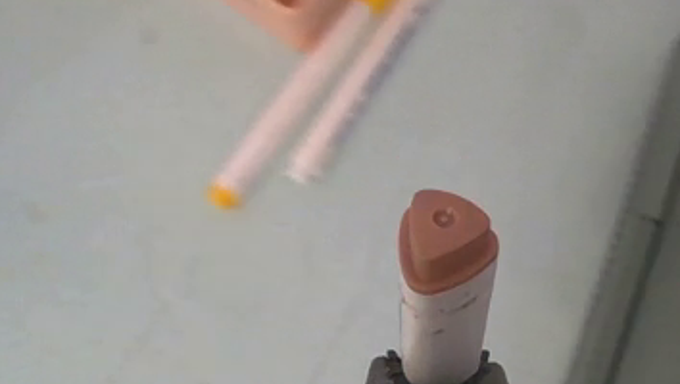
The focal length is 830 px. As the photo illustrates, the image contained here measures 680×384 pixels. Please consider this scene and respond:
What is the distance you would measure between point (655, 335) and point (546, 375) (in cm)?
4.6

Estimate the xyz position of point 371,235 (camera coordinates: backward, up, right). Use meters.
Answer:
(-0.316, -0.017, 0.013)

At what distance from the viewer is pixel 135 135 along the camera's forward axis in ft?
1.062

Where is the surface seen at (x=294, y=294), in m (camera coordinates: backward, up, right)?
(-0.313, -0.039, -0.016)

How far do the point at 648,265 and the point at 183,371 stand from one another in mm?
174

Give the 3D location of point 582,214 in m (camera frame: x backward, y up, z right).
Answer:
(-0.314, -0.008, 0.095)

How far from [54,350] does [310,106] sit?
0.129 m

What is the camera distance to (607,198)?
0.315 metres

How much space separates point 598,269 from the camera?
1.021 ft

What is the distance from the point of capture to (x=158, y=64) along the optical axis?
0.328 metres

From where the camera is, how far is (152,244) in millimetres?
317

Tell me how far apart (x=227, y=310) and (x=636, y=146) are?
0.556 ft

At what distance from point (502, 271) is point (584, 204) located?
0.042 metres

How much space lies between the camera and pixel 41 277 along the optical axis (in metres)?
0.317

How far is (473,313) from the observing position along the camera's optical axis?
11.0cm

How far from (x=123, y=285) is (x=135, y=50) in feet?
0.287

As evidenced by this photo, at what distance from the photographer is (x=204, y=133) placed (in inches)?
12.74

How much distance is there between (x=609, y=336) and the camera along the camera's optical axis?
0.304m
